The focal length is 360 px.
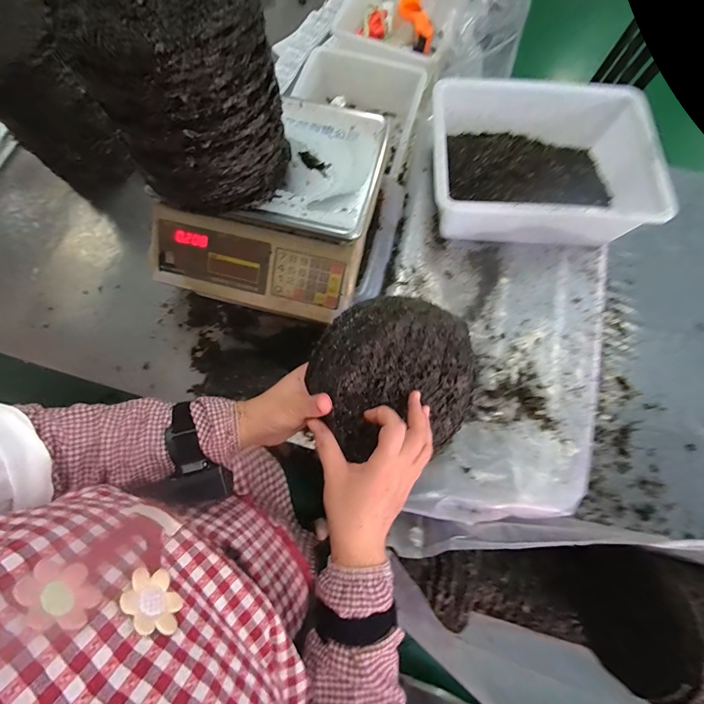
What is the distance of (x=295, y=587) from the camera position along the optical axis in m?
0.40

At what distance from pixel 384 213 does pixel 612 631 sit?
79.5 centimetres

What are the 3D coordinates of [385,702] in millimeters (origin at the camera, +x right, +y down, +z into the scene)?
(27, 287, 292)

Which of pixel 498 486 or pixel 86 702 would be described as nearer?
pixel 86 702

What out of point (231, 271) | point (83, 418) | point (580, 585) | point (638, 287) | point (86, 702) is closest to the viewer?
point (86, 702)

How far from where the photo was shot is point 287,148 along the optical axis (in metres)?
0.54

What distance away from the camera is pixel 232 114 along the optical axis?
392 mm

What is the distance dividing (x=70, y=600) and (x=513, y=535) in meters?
0.51

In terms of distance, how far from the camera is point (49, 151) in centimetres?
74.0

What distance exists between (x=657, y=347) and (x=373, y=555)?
69.7cm

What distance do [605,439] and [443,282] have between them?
40.2 cm

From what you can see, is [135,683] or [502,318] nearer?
[135,683]

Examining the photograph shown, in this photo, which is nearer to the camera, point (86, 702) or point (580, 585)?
point (86, 702)

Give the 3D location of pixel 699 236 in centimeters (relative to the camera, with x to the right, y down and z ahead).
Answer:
(73.5, -24.4, 75.5)

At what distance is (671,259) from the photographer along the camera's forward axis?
73.5 centimetres

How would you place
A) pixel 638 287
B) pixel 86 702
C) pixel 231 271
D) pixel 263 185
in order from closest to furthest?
pixel 86 702 → pixel 263 185 → pixel 231 271 → pixel 638 287

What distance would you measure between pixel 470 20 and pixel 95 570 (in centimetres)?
112.5

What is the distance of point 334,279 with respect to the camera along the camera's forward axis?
1.773 feet

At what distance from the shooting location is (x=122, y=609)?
203mm

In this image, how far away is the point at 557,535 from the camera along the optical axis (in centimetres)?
50.1

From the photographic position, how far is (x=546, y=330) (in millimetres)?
591

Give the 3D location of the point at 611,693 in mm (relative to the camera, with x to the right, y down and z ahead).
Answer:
(408, 537, 562)

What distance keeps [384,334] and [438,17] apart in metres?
0.95
